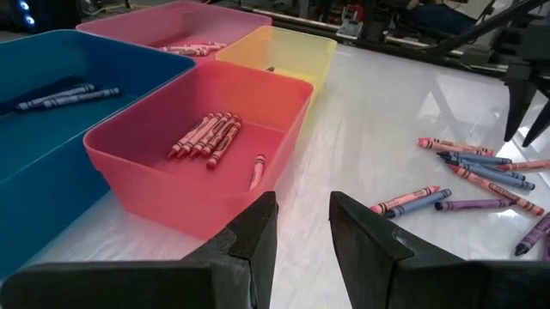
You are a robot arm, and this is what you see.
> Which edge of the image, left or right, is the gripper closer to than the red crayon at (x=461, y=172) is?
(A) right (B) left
B
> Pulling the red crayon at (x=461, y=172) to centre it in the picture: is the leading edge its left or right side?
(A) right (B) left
B
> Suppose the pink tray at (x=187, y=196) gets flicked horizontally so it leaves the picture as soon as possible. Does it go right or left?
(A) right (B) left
B
